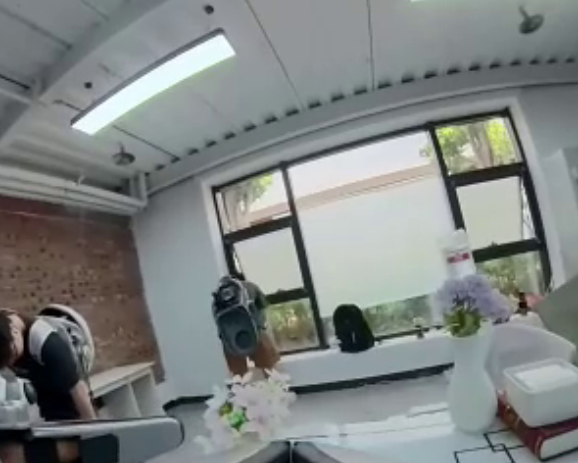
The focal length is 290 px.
[request] Which one is deeper in the image, point (241,108) or point (191,187)?
[reply] point (191,187)
[request] between point (185,50) and point (363,205) which is further from camera
[reply] point (363,205)
[request] Point (549,150) is further than point (365,426) by how much? Answer in m. A rough figure will do.
[reply] 1.9 m
[request] Depth of point (232,218) from the viewer? Answer in m. A rough figure will do.
[reply] 3.7 m
